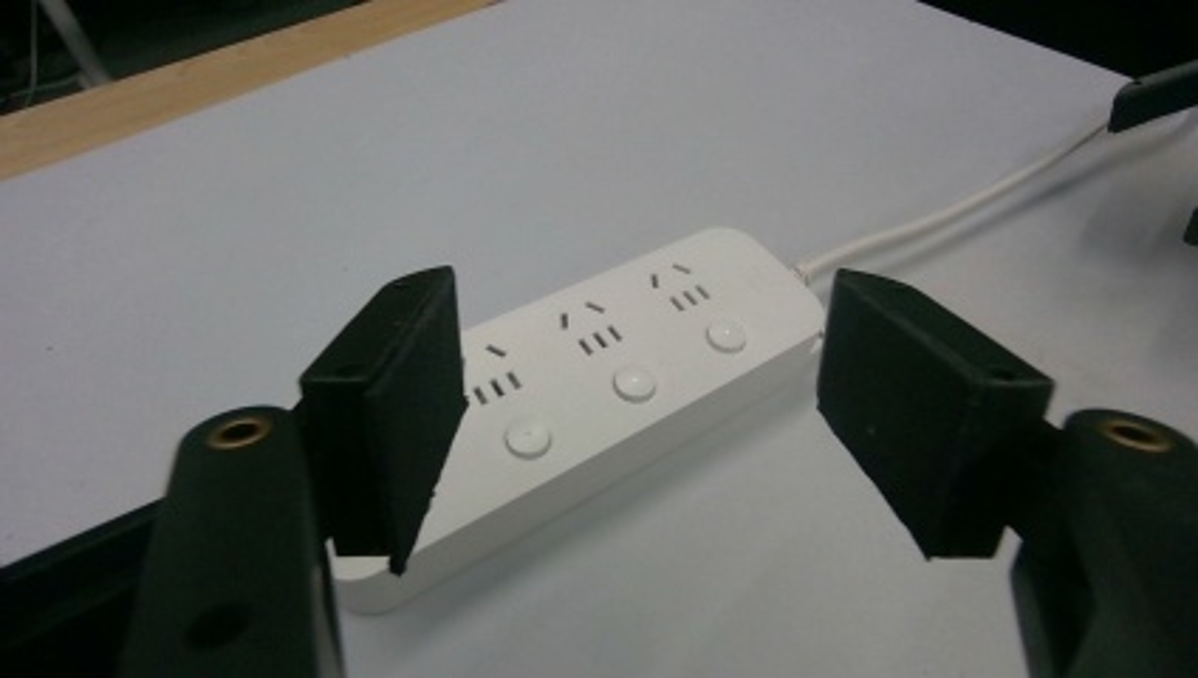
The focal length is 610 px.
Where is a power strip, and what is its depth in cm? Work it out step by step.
Pixel: (608, 371)
Endpoints: (504, 317), (601, 490)
Size in pixels = √((601 − 504)² + (490 − 317)²) = 198 px
True size ≈ 7.2 cm
Distance from the camera = focal length × true size ÷ size in pixels = 610 × 7.2 ÷ 198 = 22.2 cm
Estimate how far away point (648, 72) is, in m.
0.413
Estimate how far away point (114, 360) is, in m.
0.244
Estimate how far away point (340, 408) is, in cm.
7.3
